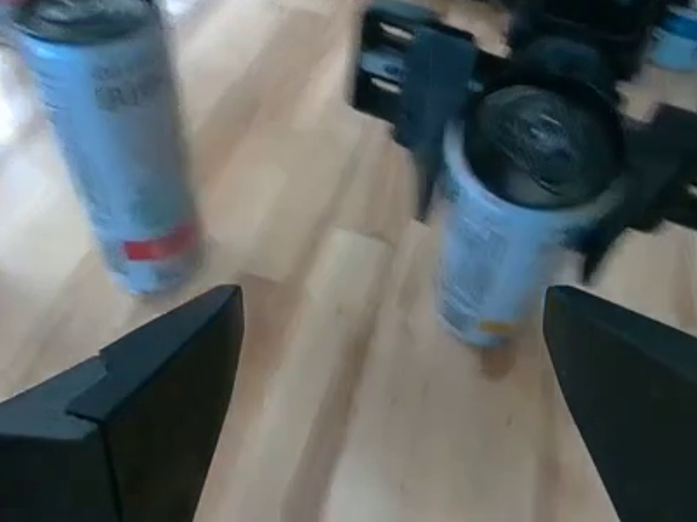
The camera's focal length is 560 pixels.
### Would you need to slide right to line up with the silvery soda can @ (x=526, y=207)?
Yes

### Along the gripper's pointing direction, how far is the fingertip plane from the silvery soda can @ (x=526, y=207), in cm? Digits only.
8.4

